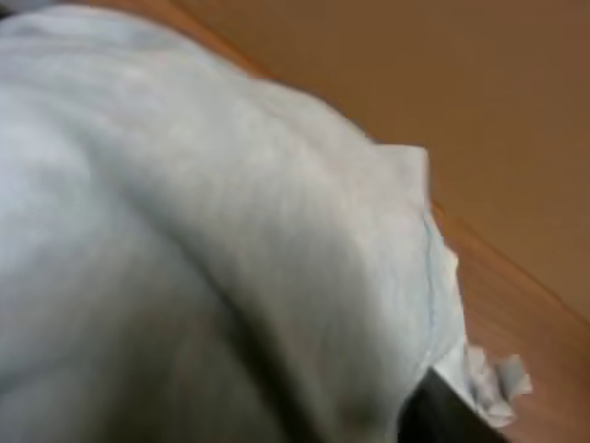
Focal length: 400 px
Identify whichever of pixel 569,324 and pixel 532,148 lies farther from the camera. pixel 569,324
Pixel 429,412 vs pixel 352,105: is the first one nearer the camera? yes
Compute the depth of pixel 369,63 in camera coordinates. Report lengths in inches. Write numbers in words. eleven inches
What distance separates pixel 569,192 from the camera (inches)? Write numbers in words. fourteen inches
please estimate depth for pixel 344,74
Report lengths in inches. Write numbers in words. twelve inches
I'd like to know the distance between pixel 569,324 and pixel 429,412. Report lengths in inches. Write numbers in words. twenty-seven inches
